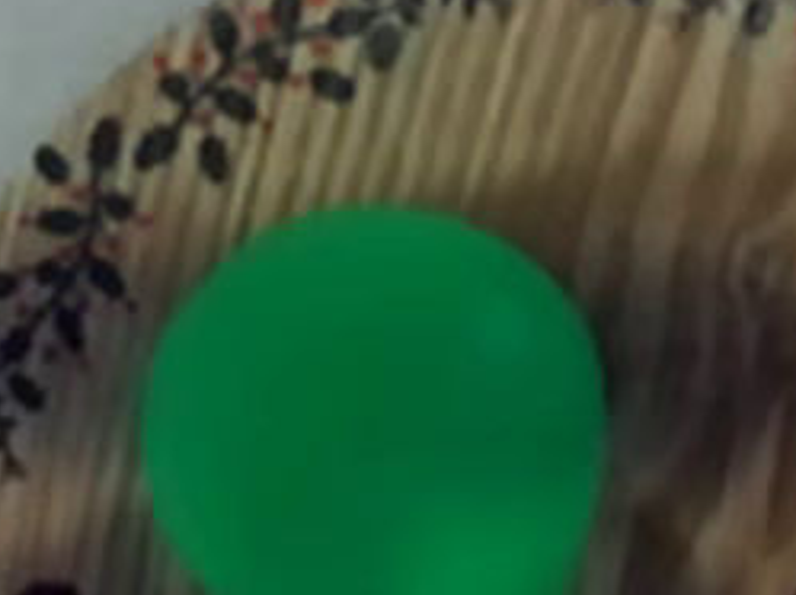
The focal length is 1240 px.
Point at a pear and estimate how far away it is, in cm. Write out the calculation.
Position in the image: (375, 475)
Edges: (154, 350), (592, 521)
Size in pixels = √((592 - 154)² + (521 - 350)²) = 470 px
True size ≈ 6.7 cm
Depth = focal length · true size / size in pixels = 1240 · 6.7 / 470 = 17.7 cm
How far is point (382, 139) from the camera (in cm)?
21.2
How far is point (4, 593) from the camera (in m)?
0.223
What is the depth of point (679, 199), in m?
0.213
